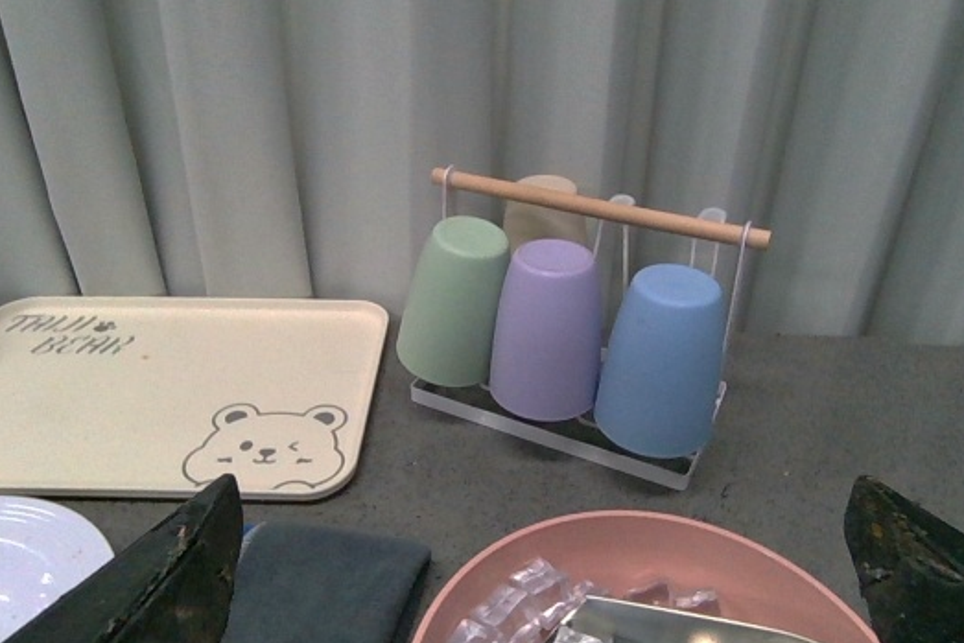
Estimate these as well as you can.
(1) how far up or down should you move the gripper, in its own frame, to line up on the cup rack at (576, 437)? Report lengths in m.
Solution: 0.269 down
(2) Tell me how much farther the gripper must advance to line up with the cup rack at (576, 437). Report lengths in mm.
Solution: 354
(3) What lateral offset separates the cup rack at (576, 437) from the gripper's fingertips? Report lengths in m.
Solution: 0.070 to the right
